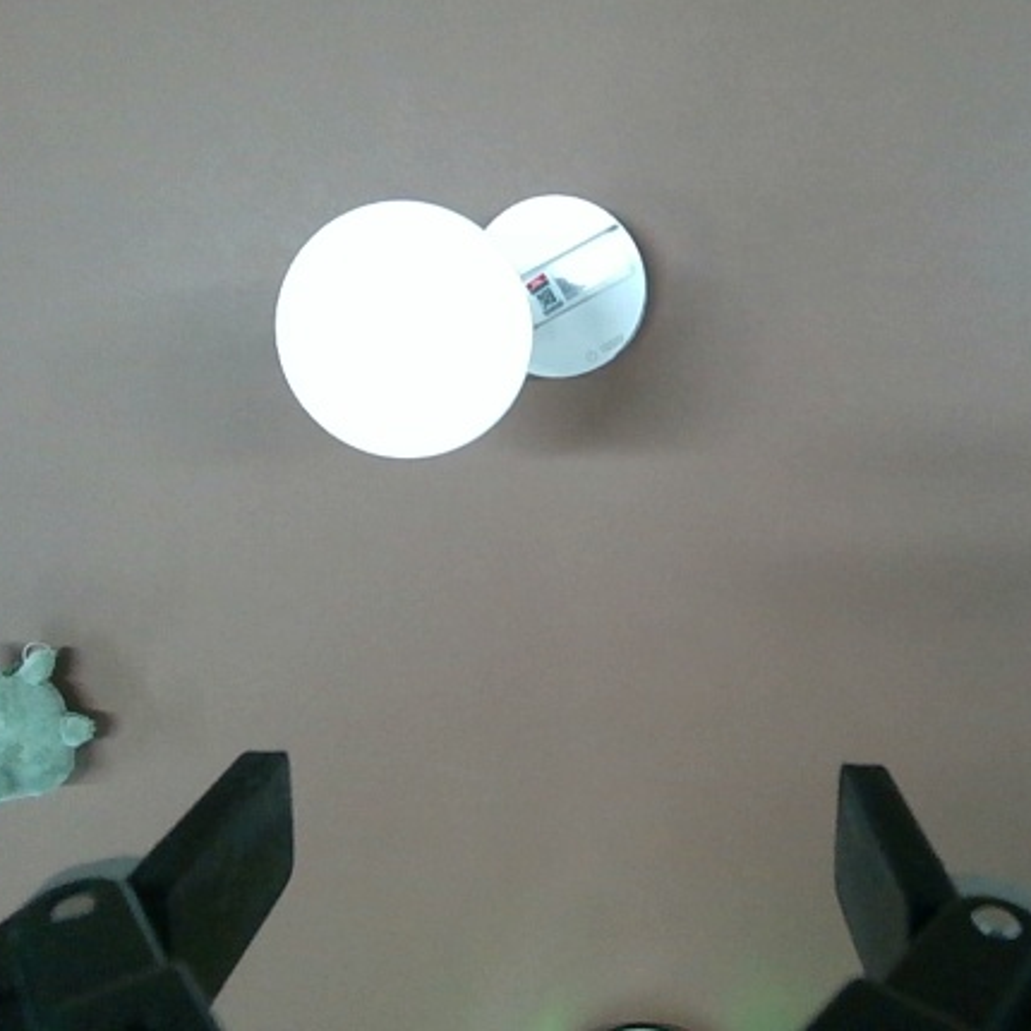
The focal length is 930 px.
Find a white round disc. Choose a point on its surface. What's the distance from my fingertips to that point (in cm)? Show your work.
Where the fingertips would meet: pixel (565, 817), depth ≈ 16.4 cm
White round disc: pixel (401, 310), depth ≈ 42.7 cm
Ahead = object depth - fingertip depth = 42.7 - 16.4 = 26.3 cm
Right of the fingertips ≈ -9.2 cm
Down from the fingertips ≈ -13.4 cm
Straight-line distance = sqrt(ahead^2 + right^2 + down^2) = sqrt(26.3^2 + (-9.2)^2 + (-13.4)^2) = 30.9 cm
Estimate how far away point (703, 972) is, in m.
0.708
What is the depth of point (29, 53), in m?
0.638
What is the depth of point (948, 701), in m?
0.665
